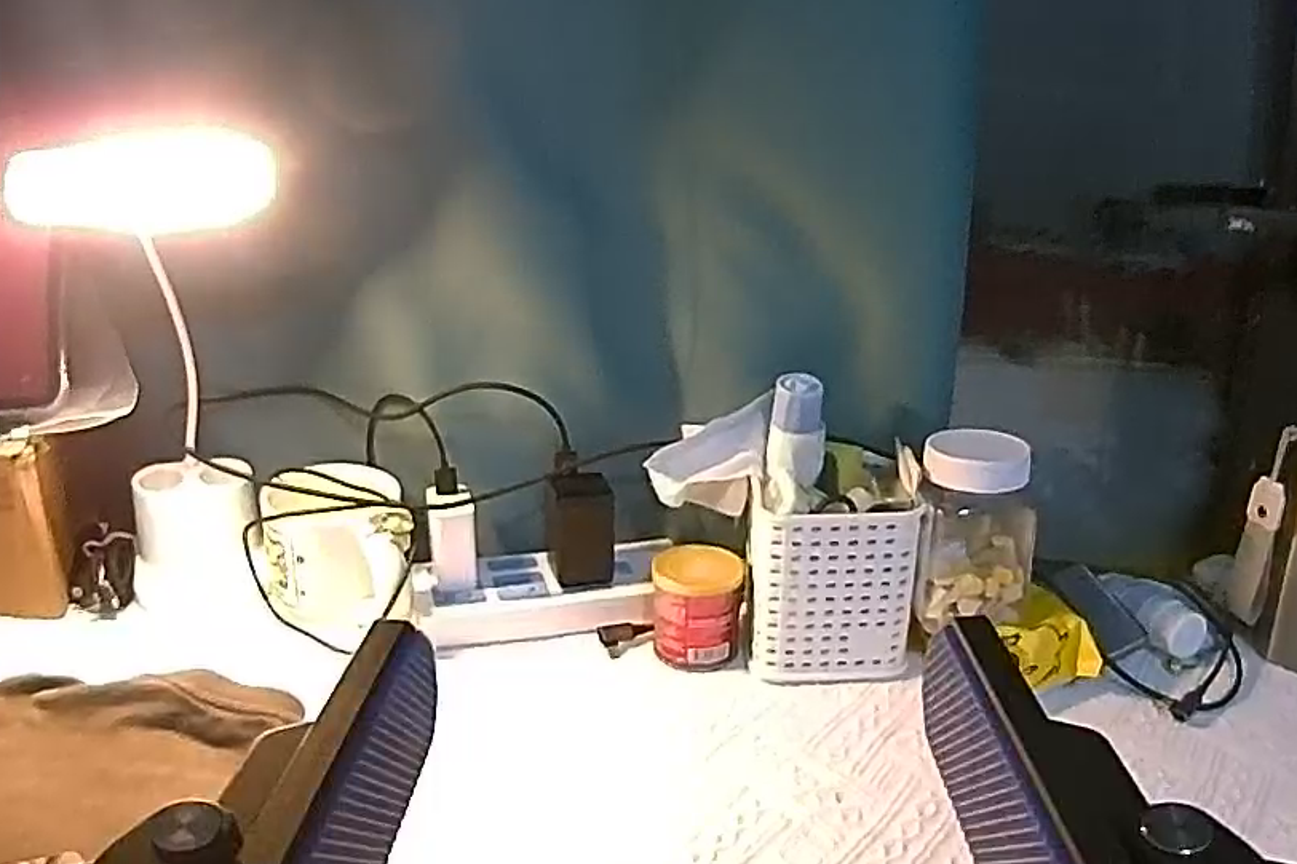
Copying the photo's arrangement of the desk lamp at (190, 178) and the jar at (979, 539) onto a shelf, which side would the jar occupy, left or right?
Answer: Right
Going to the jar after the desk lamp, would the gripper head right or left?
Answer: Right
